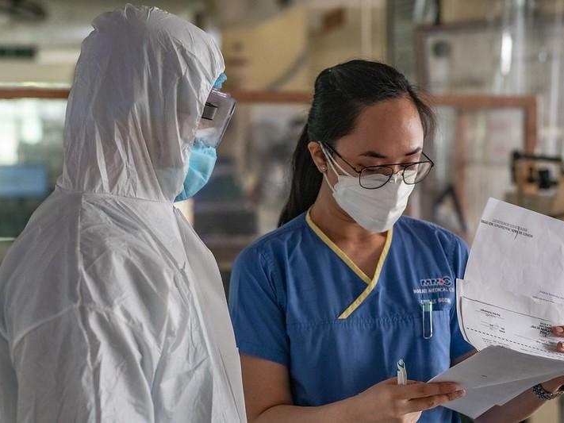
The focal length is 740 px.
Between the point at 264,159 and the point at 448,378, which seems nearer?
the point at 448,378

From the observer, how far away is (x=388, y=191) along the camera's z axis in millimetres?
1329

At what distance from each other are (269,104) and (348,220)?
107 cm

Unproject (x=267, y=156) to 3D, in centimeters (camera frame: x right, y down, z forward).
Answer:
(-7, -29, 387)

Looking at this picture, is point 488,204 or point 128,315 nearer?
point 128,315

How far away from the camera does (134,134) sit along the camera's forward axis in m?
0.99

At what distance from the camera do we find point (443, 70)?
307 cm

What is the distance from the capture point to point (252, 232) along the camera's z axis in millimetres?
2669

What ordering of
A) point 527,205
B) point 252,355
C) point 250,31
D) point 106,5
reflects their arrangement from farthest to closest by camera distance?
point 250,31, point 106,5, point 527,205, point 252,355

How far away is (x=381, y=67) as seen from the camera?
136 cm

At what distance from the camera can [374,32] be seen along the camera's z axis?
18.7ft

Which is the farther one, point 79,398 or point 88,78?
point 88,78

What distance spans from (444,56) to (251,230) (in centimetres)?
112

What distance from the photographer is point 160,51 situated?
101 centimetres

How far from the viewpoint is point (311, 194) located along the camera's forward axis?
58.5 inches

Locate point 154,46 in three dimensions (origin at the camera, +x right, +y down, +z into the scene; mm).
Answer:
(-173, -224, 1008)

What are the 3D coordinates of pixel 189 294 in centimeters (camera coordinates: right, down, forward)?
(-12, 11, 100)

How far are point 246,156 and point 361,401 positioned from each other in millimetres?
2780

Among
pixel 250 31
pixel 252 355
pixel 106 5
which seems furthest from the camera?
pixel 250 31

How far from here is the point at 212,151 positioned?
1169 millimetres

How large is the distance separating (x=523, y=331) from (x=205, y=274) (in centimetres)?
54

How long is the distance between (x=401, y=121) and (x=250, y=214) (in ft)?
4.96

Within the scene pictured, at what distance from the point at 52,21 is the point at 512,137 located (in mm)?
3152
